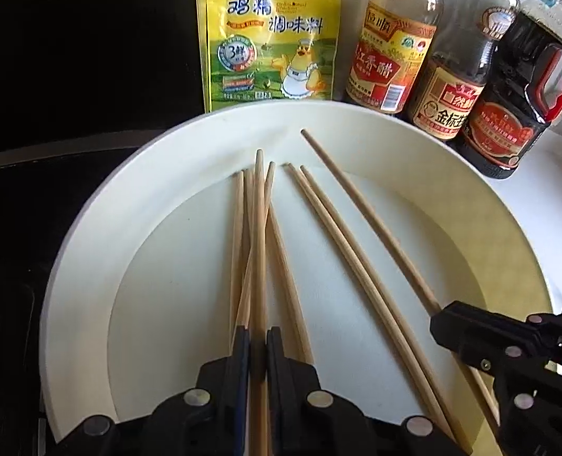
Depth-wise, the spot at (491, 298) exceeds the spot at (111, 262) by 0.031m.
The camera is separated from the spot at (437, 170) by 0.214m.
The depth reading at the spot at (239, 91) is 0.288m.
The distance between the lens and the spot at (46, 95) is 0.214m.
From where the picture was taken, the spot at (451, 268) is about 0.216m away.
